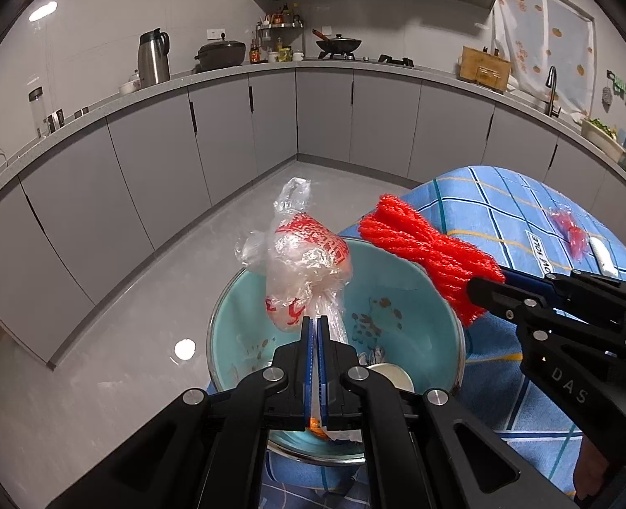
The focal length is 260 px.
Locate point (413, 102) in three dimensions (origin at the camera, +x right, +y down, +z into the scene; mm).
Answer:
(572, -874, 1194)

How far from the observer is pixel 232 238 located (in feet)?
4.042

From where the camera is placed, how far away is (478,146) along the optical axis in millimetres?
1140

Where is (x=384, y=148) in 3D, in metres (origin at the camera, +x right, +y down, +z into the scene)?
(0.453, -0.675, 1.487)

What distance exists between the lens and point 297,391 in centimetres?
7.3

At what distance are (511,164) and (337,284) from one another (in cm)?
156.6

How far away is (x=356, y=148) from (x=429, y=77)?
697 mm

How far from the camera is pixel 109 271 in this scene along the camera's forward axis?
83.8 centimetres

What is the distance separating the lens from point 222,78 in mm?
973

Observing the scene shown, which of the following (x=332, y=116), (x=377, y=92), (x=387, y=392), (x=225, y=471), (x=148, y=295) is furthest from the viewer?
(x=332, y=116)

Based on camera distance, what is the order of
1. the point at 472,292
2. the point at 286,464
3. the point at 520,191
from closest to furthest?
the point at 472,292, the point at 286,464, the point at 520,191

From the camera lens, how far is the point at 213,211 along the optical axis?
1344 mm

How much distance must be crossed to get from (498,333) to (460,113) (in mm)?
1407

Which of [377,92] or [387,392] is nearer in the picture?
[387,392]

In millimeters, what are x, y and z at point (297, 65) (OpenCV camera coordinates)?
(-101, -1247, 1342)

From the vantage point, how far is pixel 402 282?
266 millimetres

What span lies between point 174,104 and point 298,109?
38.47 inches

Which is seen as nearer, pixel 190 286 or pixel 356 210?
pixel 190 286

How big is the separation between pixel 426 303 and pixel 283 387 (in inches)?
8.21

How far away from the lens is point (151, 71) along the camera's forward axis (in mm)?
670

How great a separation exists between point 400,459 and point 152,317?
110.3 cm

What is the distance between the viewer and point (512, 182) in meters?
0.391

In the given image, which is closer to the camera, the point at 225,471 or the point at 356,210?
the point at 225,471
